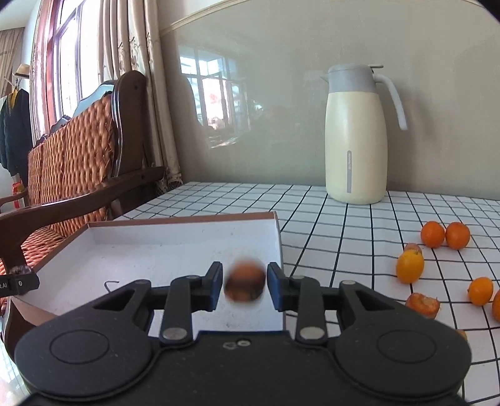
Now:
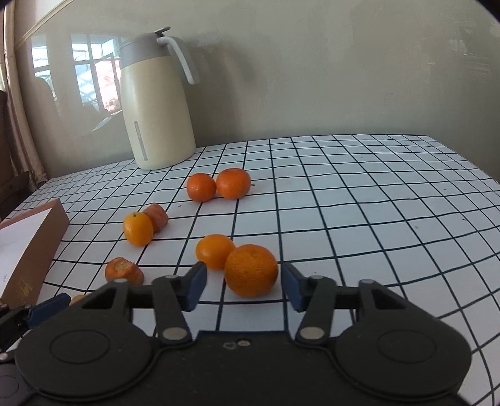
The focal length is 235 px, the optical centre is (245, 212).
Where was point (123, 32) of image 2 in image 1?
[309, 52]
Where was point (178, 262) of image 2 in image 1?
[448, 299]
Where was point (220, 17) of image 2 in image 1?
[407, 66]
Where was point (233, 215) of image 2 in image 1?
[462, 263]
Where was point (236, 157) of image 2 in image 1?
[427, 208]
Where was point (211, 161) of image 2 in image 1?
[407, 207]
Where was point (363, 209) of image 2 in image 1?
out of view
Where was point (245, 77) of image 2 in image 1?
[426, 131]
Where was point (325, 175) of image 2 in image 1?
out of view
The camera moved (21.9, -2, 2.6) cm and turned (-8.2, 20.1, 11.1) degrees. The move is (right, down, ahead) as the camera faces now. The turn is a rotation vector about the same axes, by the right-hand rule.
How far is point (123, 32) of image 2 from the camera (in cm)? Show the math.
In image 1: (309, 52)
Lens distortion: too large to triangulate
Depth ≈ 38.8 cm
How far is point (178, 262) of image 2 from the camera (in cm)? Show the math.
In image 1: (448, 299)
Lens distortion: too large to triangulate
Depth ≈ 21.2 cm
